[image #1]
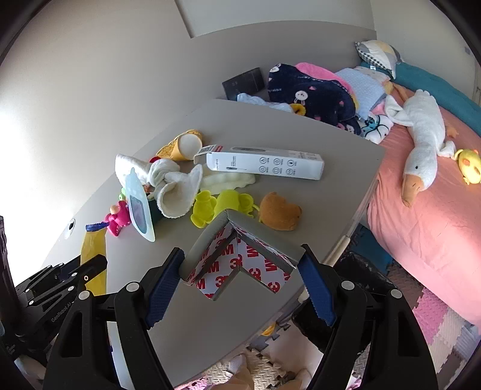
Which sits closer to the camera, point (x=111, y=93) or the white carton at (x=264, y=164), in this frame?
white carton at (x=264, y=164)
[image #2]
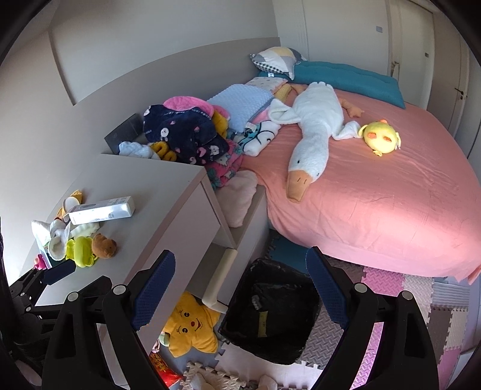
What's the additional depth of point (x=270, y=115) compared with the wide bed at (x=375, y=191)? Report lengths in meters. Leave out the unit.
0.251
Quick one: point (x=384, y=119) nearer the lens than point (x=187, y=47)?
no
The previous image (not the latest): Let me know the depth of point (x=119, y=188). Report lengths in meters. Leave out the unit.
0.356
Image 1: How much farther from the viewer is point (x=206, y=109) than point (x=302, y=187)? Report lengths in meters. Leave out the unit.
0.237
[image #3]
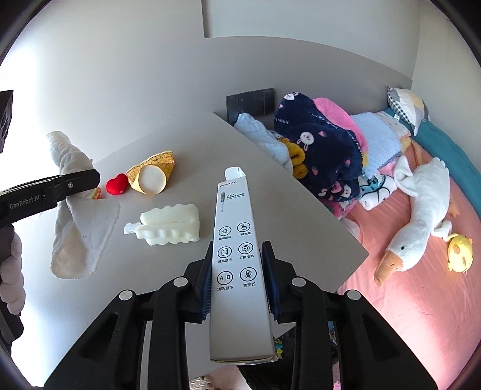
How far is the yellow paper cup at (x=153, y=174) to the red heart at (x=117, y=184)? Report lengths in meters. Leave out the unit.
0.085
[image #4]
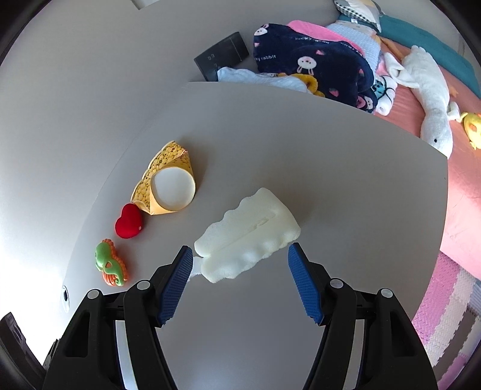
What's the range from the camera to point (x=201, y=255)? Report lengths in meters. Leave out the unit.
0.146
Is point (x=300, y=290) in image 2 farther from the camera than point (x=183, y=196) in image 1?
yes
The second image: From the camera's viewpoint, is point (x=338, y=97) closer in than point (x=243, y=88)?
no
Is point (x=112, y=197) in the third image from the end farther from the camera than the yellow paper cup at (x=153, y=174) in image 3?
yes
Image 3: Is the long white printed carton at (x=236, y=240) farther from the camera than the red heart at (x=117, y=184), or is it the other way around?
red heart
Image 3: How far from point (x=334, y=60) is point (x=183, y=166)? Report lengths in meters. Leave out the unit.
0.743
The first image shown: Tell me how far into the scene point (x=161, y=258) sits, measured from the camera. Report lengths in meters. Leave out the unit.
0.223
